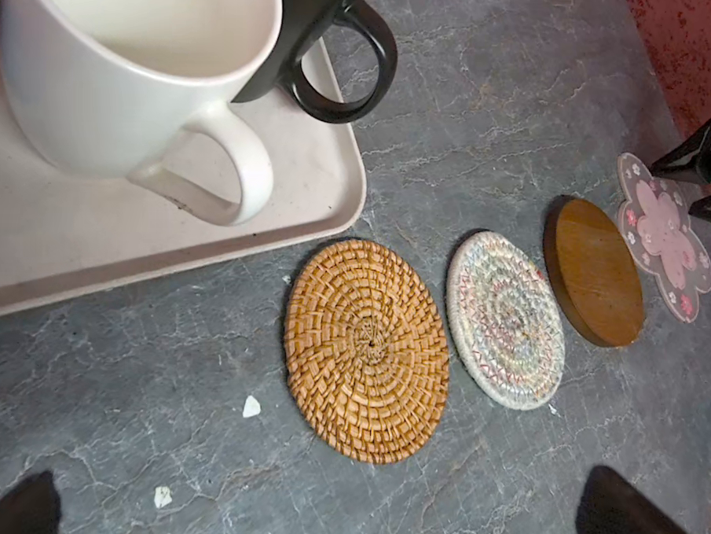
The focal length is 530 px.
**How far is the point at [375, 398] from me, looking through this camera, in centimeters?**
28.0cm

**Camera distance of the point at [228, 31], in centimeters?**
18.6cm

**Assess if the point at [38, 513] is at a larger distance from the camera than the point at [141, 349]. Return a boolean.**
false

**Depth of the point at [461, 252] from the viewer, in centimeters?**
34.6cm

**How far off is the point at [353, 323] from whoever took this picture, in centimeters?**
28.3cm

